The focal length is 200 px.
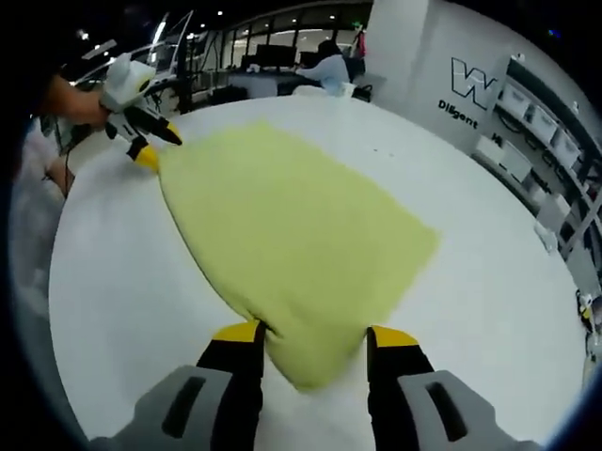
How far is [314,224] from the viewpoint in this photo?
181 millimetres

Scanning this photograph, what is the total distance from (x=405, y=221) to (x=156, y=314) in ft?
0.841

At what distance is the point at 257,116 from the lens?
1.294 feet

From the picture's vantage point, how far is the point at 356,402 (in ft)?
0.301

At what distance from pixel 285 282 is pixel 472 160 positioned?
891mm

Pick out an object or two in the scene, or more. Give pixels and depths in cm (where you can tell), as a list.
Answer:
- garment (282, 230): 17.1 cm
- table (489, 282)

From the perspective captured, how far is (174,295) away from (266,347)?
79 millimetres

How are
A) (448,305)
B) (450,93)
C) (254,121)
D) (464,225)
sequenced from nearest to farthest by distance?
1. (448,305)
2. (464,225)
3. (254,121)
4. (450,93)

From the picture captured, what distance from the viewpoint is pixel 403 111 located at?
5.952 ft

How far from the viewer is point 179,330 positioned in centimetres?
10.3

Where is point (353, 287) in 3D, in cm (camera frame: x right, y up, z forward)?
(3.1, -3.9, 14.4)

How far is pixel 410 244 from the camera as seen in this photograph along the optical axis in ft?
0.610

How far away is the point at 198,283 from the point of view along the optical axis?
13.0cm

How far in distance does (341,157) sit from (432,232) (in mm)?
176

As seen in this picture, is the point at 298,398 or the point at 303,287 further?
the point at 303,287

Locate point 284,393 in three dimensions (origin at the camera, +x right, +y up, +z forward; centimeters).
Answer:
(-1.7, -9.6, 9.2)

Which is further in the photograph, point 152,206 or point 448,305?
point 152,206

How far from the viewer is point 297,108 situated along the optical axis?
0.481 meters
